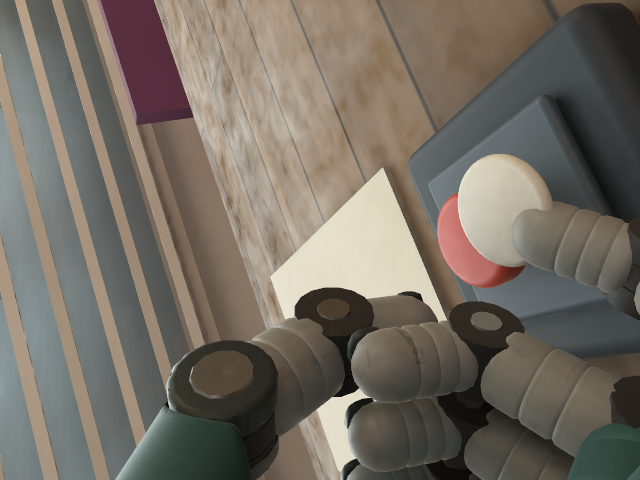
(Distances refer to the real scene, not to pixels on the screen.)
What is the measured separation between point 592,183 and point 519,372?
0.269 feet

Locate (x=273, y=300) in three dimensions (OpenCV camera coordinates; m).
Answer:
(-0.056, 0.072, 0.562)

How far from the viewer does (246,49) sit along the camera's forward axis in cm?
44.5

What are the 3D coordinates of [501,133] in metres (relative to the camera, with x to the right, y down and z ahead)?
(0.065, -0.038, 0.168)

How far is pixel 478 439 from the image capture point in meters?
0.106

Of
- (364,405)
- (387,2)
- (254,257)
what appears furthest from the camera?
(254,257)

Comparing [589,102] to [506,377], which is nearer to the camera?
[506,377]

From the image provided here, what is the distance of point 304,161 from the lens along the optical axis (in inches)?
15.50

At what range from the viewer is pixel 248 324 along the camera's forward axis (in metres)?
1.316

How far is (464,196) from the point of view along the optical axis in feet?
0.400

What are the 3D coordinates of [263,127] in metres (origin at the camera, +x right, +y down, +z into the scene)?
(-0.055, -0.109, 0.455)

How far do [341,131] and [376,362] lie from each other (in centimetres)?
25.6

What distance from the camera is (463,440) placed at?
0.360 feet

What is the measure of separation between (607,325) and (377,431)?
9.8cm

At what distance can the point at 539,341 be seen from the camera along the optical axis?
0.097 metres

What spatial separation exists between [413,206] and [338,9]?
0.135m

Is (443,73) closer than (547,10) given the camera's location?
No

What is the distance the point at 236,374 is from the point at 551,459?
69 millimetres

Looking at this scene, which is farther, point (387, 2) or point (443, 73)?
point (387, 2)

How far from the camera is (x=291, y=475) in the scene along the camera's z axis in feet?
4.037

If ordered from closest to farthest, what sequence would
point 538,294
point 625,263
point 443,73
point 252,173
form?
point 625,263
point 538,294
point 443,73
point 252,173

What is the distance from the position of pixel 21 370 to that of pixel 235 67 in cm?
85.9

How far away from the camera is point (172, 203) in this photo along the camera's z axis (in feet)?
4.041
